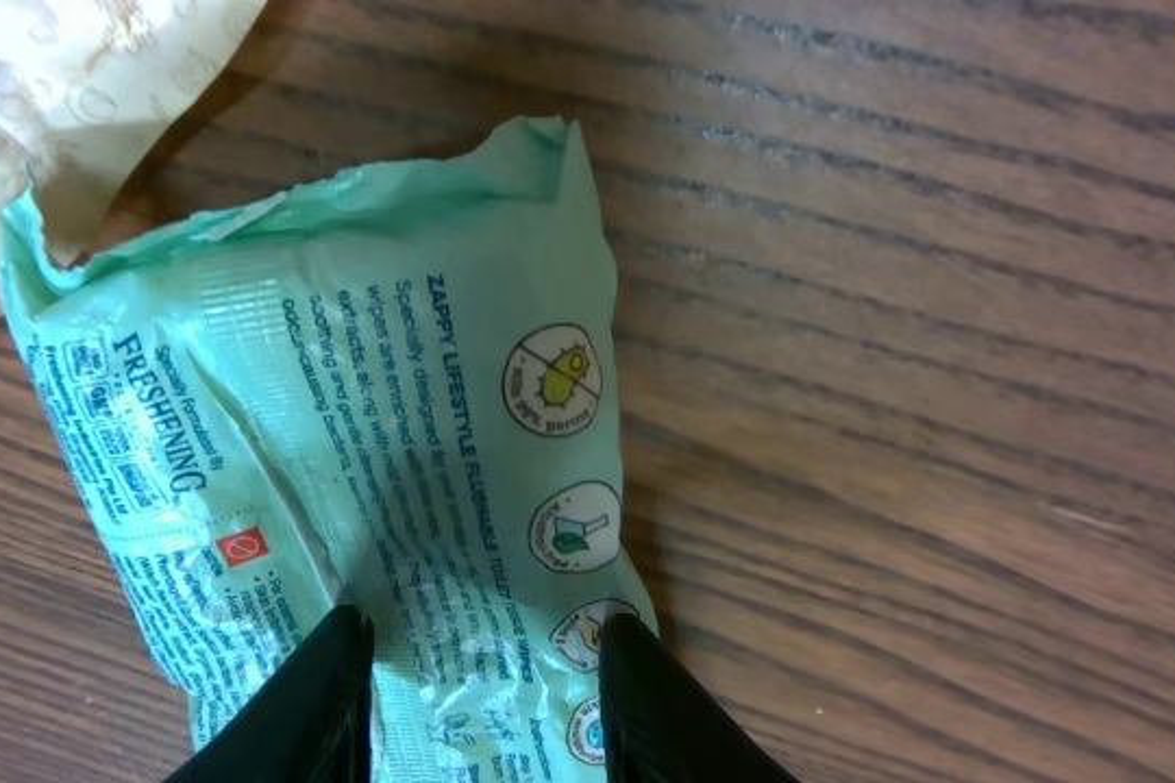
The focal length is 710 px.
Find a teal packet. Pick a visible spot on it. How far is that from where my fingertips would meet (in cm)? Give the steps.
Where the fingertips would meet: at (503, 647), depth ≈ 9.5 cm
Teal packet: at (320, 362), depth ≈ 7.7 cm
Forward = object depth - fingertip depth = 7.7 - 9.5 = -1.8 cm
Right of the fingertips ≈ -2.0 cm
Down from the fingertips ≈ -3.8 cm
Total distance = √(forward² + right² + down²) = √((-1.8)² + (-2.0)² + (-3.8)²) = 4.7 cm
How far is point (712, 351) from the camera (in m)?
0.102
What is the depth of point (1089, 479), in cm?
10.3
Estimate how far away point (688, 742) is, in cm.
6.1
